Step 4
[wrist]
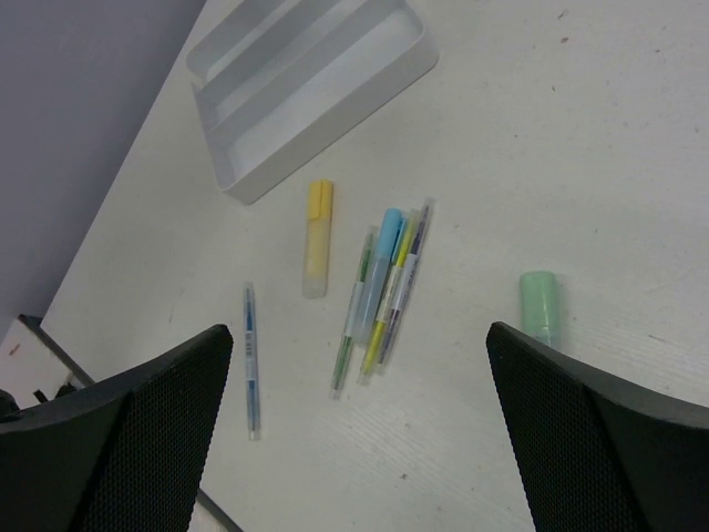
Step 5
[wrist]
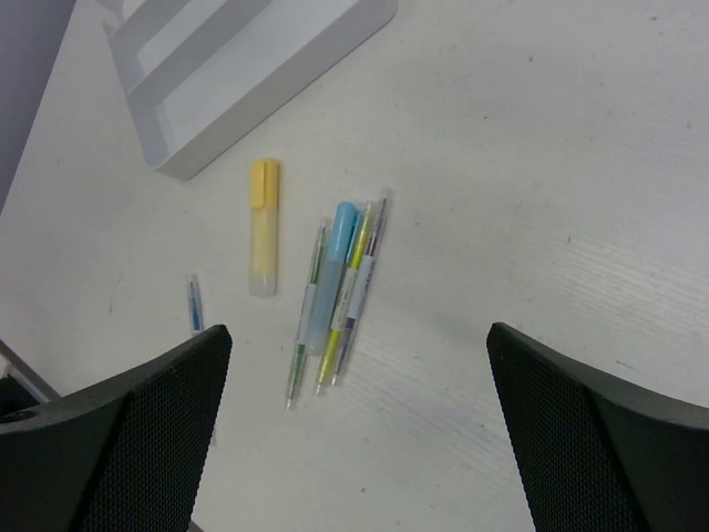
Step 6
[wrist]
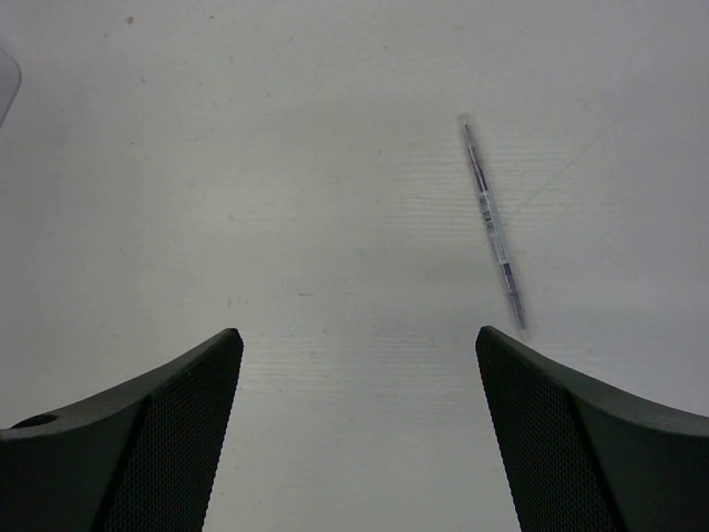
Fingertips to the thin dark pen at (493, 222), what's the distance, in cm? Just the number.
16.9
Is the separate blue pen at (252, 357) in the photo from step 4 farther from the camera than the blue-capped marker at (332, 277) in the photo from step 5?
Yes.
